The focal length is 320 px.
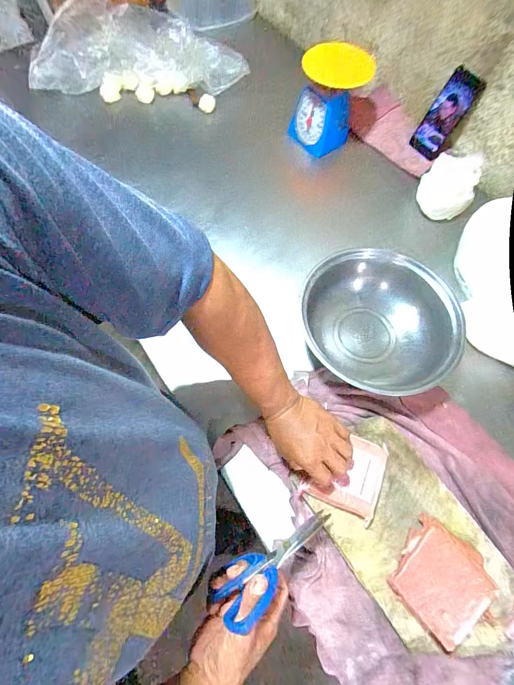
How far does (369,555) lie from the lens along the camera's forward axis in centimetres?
46.2

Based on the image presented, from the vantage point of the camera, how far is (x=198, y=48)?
31.95 inches

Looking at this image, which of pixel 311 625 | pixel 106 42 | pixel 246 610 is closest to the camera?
pixel 246 610

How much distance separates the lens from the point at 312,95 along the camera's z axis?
0.733 m

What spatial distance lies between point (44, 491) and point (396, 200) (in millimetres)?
908

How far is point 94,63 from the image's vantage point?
0.858 metres

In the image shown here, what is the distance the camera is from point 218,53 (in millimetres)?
817

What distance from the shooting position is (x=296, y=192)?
89.9cm

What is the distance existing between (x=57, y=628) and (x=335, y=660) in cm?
44.8

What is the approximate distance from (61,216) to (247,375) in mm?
258

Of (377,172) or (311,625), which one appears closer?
(311,625)

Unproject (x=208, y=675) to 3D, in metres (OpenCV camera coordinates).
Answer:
(-0.050, 0.344, 0.331)

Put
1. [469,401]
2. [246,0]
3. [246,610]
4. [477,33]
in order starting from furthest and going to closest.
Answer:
[246,0], [477,33], [469,401], [246,610]

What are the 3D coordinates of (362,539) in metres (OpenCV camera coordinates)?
(0.155, 0.289, 0.469)

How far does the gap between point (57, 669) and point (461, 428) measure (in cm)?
59.8

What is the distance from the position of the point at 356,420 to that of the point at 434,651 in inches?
12.08

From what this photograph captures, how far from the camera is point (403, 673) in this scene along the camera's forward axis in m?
0.424

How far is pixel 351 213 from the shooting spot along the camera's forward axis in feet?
2.843

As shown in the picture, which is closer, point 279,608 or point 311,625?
point 279,608

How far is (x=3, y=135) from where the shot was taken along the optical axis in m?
0.151

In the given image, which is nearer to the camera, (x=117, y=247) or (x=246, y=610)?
(x=117, y=247)

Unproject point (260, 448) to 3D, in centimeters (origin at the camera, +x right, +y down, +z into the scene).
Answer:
(0.6, 17.6, 53.1)

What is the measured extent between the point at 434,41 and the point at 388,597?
1080 millimetres
